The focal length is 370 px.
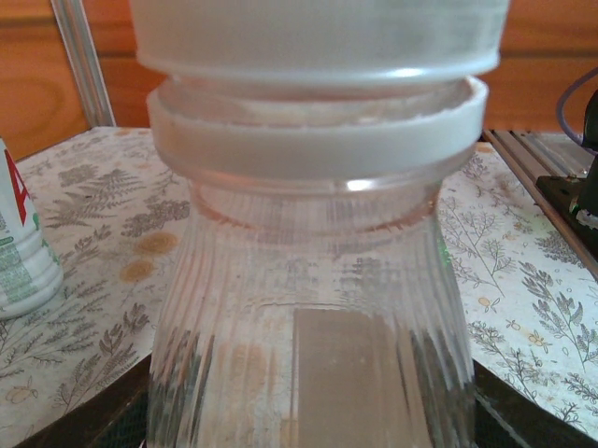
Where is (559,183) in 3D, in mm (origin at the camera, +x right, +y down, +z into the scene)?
(303, -47, 421)

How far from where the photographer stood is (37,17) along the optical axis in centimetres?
60.3

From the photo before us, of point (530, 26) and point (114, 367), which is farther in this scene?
point (530, 26)

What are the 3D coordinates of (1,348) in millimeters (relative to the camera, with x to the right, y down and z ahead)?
(-202, 85, 244)

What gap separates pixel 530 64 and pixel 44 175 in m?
0.742

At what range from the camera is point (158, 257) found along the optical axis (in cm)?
33.1

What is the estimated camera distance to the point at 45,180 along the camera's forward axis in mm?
480

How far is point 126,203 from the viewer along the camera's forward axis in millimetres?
419

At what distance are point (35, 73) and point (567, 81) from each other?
0.873 metres

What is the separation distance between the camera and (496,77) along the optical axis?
1.914 ft

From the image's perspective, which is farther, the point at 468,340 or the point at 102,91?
the point at 102,91

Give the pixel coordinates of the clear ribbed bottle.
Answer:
[308, 308]

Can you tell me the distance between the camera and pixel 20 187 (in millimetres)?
254

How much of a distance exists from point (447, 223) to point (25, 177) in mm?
540

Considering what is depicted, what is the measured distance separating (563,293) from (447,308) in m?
0.102

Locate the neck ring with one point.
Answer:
(318,140)

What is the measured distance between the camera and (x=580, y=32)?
536mm

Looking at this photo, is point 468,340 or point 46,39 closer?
point 468,340

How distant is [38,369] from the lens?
0.230m
